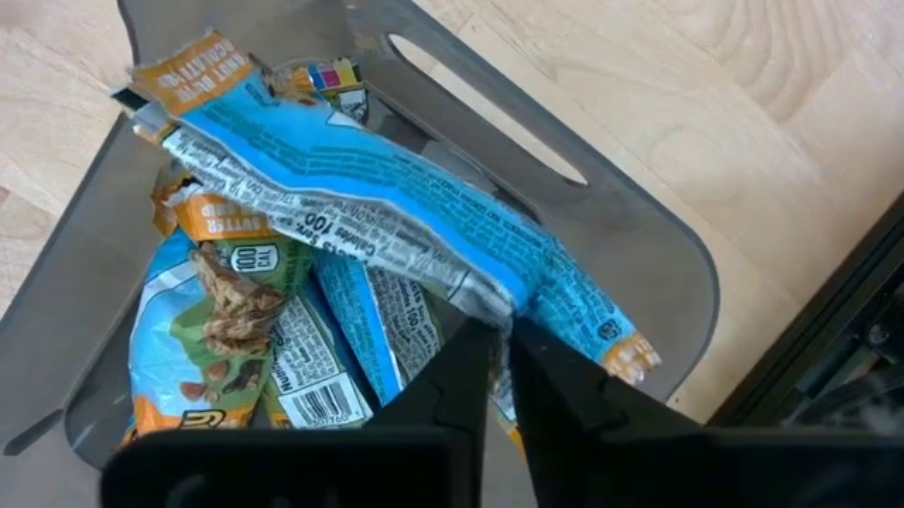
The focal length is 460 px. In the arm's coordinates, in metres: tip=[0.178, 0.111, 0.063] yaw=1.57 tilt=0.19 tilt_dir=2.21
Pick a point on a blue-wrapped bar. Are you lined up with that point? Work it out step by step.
Blue-wrapped bar: at (369, 199)
Going straight down, the gripper lands at: (453, 255)
Gap right in the image ≈ -0.029 m
Gap up in the image ≈ 0.033 m
Image right, in the arm's axes = (cos(yaw), sin(yaw)) = (cos(1.57), sin(1.57)) = (0.001, 1.000)
Image up, in the arm's axes = (-sin(yaw), cos(yaw)) = (-1.000, 0.001)
Move = gap right * image right + gap up * image up = -0.029 * (0.001, 1.000) + 0.033 * (-1.000, 0.001) = (-0.033, -0.029) m
Goal = tip + move = (0.178, 0.111) + (-0.033, -0.029) = (0.145, 0.082) m
Length of the move = sqrt((-0.033)^2 + (-0.029)^2) = 0.044 m
Lined up (within 0.02 m)? 0.044 >= 0.02, so no
